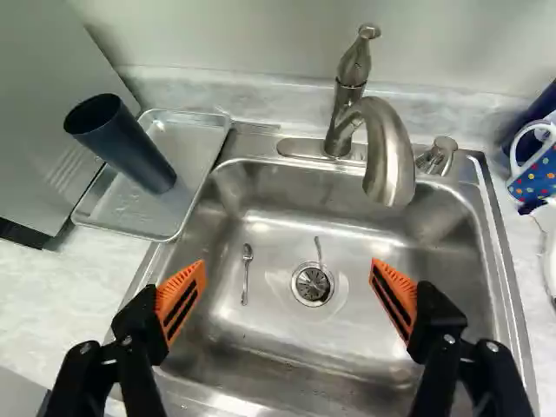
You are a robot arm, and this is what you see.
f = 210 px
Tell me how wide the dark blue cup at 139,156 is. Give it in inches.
3.2 inches

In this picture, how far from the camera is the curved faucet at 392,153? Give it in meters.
0.201 meters

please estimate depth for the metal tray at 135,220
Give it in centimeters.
40.8 centimeters

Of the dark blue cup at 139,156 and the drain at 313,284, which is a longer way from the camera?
the drain

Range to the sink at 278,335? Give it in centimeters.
49.7 centimeters

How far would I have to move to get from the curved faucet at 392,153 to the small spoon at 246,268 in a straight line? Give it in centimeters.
46.7 centimeters

